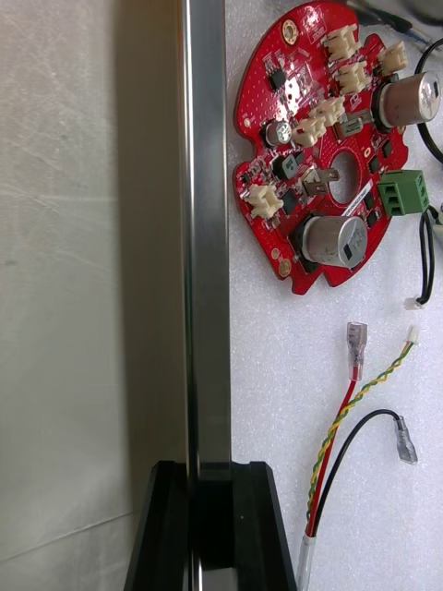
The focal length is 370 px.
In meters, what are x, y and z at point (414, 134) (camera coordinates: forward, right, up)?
(0.181, 0.101, 0.081)

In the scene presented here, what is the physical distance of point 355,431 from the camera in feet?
0.549

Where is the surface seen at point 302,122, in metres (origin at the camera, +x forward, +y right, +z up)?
(0.135, 0.033, 0.064)

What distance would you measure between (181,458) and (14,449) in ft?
0.167

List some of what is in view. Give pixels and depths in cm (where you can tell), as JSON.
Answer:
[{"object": "round red circuit board", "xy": [318, 158], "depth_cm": 14.2}, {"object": "black cable", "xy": [344, 449]}]

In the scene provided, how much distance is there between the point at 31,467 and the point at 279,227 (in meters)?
0.109

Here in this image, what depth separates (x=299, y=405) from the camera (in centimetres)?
14.7

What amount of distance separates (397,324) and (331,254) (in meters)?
0.076

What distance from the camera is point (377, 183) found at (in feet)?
0.530

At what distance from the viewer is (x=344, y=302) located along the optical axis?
0.516 feet

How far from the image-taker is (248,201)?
0.126 m

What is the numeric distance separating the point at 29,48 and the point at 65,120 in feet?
0.057

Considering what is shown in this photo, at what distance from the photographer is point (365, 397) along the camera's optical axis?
0.171 meters

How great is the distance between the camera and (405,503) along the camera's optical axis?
19.7 centimetres

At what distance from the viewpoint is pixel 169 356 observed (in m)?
0.116

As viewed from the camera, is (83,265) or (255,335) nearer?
(83,265)

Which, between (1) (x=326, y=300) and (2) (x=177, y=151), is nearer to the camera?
(2) (x=177, y=151)

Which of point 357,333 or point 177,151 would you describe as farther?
point 357,333
